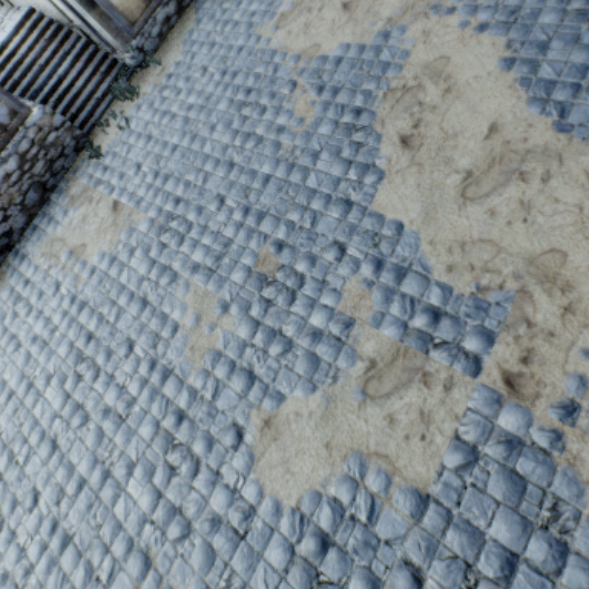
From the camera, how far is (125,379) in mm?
6203

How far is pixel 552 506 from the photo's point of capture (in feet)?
12.9

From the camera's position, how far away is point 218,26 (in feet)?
26.3

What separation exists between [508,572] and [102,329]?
519 centimetres

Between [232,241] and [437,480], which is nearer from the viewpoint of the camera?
[437,480]

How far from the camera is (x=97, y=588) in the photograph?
17.8ft

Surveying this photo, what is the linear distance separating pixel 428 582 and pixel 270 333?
255cm

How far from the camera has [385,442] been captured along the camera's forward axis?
4.61m

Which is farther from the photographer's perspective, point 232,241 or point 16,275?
point 16,275

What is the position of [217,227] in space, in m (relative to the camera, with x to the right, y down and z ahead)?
(-1.03, -0.90, 6.38)

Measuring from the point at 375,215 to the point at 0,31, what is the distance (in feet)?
28.2

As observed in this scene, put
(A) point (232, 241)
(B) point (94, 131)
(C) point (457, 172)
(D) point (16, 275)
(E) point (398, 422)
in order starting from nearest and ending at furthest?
(E) point (398, 422) → (C) point (457, 172) → (A) point (232, 241) → (D) point (16, 275) → (B) point (94, 131)

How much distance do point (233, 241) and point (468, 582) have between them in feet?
13.3

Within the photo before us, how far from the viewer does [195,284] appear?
6215mm

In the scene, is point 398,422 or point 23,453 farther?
point 23,453

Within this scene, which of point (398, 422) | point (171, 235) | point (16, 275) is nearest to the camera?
point (398, 422)

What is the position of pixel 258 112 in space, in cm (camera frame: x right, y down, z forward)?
(-53, -265, 680)

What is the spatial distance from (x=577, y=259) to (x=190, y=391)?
4.12m

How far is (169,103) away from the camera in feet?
25.7

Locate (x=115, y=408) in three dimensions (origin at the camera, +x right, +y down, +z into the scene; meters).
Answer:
(-2.14, 1.32, 6.11)

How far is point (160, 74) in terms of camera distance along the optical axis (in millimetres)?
8292

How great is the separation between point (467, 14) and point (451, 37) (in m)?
0.38

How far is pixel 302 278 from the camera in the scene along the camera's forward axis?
5.54 metres
